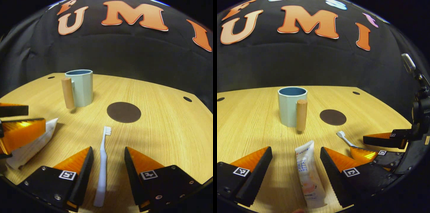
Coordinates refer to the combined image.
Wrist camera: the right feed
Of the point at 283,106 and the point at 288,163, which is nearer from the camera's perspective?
the point at 288,163

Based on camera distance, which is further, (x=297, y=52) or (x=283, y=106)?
(x=297, y=52)

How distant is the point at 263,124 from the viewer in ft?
0.757

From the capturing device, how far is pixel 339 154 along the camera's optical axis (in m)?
0.119

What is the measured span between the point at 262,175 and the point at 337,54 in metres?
0.688

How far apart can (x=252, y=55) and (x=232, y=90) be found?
12.18 inches

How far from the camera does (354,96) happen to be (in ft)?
1.844

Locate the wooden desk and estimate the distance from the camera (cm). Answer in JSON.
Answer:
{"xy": [232, 124], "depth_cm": 18.8}

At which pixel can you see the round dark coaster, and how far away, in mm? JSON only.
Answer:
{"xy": [333, 117], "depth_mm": 329}

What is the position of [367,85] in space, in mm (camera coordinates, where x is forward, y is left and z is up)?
(779, -412, 204)

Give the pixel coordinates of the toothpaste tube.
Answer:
[307, 174]

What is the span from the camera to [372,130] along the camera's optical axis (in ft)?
0.992

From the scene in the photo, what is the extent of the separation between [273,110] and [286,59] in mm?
358

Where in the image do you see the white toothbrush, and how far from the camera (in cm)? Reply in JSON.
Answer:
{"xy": [342, 136], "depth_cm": 24.7}

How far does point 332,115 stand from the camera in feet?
1.115

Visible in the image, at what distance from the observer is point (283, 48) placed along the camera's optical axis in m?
0.403

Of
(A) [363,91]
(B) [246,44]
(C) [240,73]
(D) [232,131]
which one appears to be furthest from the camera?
(A) [363,91]

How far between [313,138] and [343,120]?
13.9 cm

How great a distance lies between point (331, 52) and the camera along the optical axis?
0.515 metres

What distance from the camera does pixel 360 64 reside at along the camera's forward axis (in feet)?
2.072

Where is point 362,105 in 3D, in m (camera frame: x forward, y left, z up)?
(0.461, -0.202, 0.005)

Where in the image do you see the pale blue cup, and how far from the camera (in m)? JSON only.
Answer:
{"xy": [290, 106], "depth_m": 0.218}
